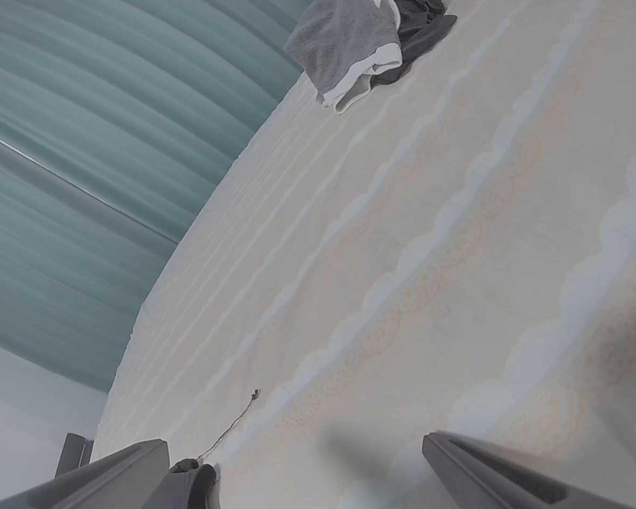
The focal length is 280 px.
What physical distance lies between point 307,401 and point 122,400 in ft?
2.28

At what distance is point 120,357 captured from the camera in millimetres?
1761

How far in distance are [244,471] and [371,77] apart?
1.327ft

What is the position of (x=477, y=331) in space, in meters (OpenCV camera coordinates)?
(0.061, 0.027, 0.095)

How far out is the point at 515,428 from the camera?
0.07m

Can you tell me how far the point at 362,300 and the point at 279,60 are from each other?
1609 mm

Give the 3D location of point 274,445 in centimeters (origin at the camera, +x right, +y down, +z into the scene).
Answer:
(-2.3, 10.5, 13.1)

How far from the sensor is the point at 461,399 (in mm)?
84

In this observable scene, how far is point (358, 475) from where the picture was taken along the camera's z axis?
9.0cm

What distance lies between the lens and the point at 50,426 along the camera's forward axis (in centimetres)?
125.5

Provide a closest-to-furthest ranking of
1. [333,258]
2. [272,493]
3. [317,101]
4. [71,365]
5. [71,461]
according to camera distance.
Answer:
[272,493] < [333,258] < [317,101] < [71,461] < [71,365]

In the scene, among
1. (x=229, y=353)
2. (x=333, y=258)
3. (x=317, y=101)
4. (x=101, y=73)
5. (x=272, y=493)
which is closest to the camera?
(x=272, y=493)

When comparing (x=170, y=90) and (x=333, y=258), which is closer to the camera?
(x=333, y=258)

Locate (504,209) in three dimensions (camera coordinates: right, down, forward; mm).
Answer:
(83, -22, 115)

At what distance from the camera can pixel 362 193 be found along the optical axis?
21.1cm

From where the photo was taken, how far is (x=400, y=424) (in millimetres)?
94

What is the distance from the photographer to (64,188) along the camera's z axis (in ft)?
3.99

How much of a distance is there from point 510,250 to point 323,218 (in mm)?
154

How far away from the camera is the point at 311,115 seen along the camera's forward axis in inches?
19.54

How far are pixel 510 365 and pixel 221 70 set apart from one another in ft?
5.41

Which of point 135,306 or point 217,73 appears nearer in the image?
point 217,73

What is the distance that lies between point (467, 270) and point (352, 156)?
0.598 feet

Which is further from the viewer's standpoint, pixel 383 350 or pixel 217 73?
pixel 217 73
